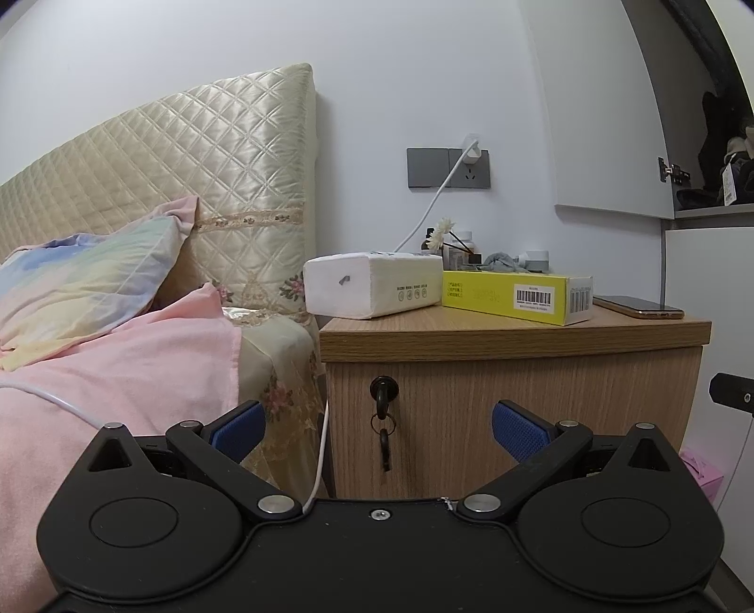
**Question:** If one arm comes in from the left edge of the photo and another from the right, which arm is nearer to the gold phone, left or right?
**Answer:** right

**Question:** If the camera pans left, will the yellow box located at (x=548, y=299) drift toward the middle of the frame?
**Answer:** no

**Question:** Suppose another picture is butted against this photo's left edge. Is the yellow box located at (x=548, y=299) nearer that shared border than the opposite edge?
**Answer:** no

**Question:** Suppose the photo fades out column by column, beginning on the left. Is the gold phone gone before the middle of the picture?
**Answer:** no

